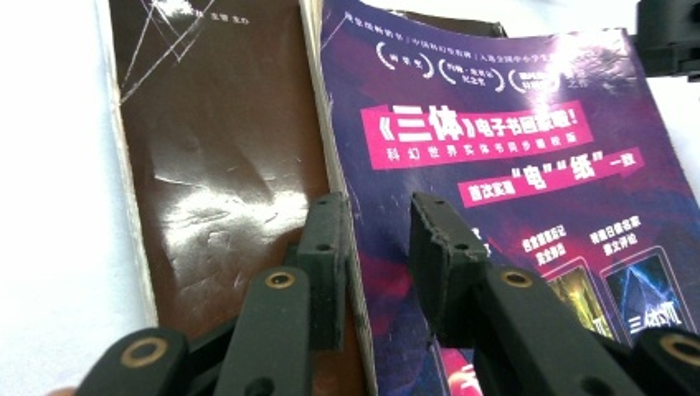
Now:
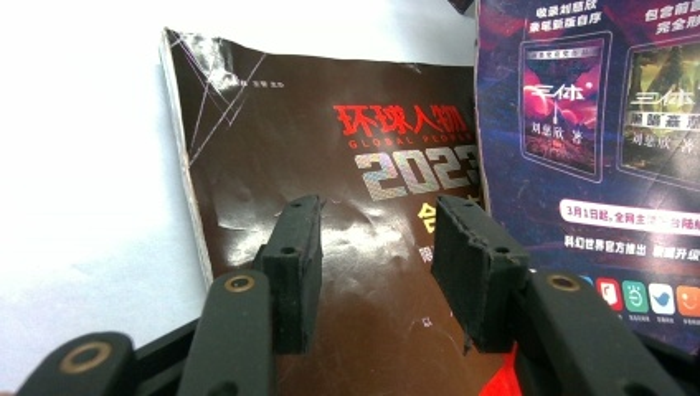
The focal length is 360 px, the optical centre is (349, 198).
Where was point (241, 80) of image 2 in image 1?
[196, 9]
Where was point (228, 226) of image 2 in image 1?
[167, 180]
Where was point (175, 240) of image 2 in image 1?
[101, 192]
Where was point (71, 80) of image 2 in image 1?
out of view
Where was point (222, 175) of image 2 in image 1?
[163, 119]
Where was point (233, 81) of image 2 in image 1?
[186, 10]
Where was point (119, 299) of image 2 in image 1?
[20, 260]
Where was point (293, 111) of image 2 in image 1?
[257, 53]
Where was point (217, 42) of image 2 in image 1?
out of view
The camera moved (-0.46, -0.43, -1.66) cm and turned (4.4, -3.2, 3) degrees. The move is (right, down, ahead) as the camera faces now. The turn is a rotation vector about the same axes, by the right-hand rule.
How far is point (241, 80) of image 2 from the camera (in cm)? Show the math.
In image 1: (196, 9)
Lens distortion: small
Corrected for the turn = (196, 9) rotated by (-4.4, 3.2, -3) degrees = (216, 54)
Parallax in y = 54 - 80 = -26 px
Pixels from centre = 54 - 198 = -144 px
Depth = (focal length * move down - pixels from centre * move ahead) / parallax = (360 * (-0.43) - (-144) * (-1.66)) / (-26) = (-154.8 - 239.04) / (-26) = -393.84 / (-26) = 15.1 cm
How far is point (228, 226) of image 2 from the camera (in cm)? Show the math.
In image 1: (167, 180)
Lens distortion: small
Corrected for the turn = (167, 180) rotated by (-4.4, 3.2, -3) degrees = (192, 217)
Parallax in x = 192 - 228 = -36 px
Pixels from centre = 192 - 349 = -157 px
Depth = (focal length * move right - pixels from centre * move ahead) / parallax = (360 * (-0.46) - (-157) * (-1.66)) / (-36) = (-165.6 - 260.62) / (-36) = -426.22 / (-36) = 11.8 cm
